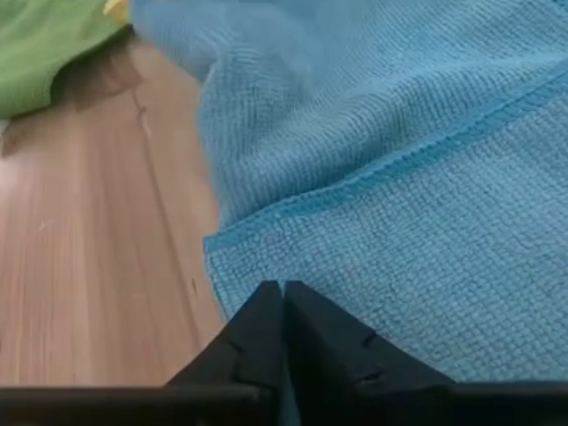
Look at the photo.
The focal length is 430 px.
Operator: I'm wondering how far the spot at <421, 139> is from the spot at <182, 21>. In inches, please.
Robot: Measured in 3D, the distance from the spot at <182, 21> to the spot at <421, 139> is 3.8 in.
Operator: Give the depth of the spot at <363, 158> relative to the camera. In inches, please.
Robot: The z-distance from the camera to the spot at <363, 158> is 5.2 in.
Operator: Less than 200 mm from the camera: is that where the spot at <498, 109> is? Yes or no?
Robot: yes
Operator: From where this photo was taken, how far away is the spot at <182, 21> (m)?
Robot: Seen from the camera, the spot at <182, 21> lies at a depth of 0.159 m.
